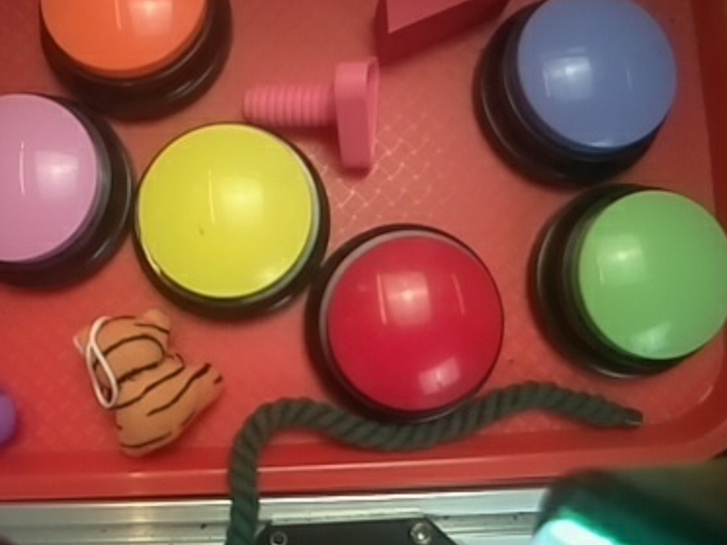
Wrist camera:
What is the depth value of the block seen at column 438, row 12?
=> 29 cm
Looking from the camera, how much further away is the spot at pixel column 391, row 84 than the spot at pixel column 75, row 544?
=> 5 cm
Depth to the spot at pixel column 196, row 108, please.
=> 30 cm
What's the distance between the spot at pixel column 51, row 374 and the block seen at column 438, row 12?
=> 23 cm
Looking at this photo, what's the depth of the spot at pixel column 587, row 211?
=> 29 cm
